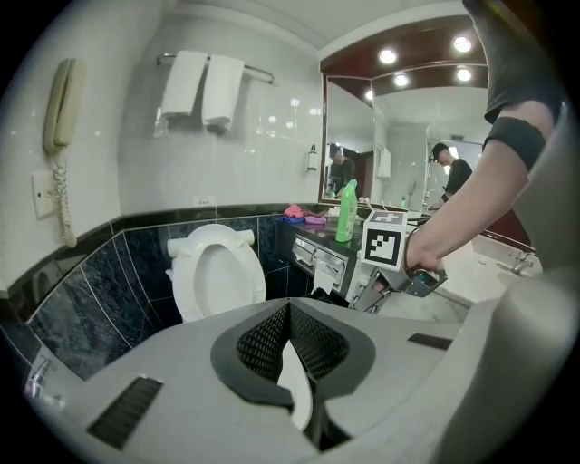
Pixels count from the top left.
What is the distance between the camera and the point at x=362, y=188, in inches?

36.7 inches

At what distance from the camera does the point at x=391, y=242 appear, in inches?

6.8 inches

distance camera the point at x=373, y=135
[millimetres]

836 millimetres

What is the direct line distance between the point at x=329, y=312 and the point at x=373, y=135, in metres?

1.265 metres

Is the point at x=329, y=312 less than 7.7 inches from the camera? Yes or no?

yes

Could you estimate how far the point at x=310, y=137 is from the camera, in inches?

31.8 inches

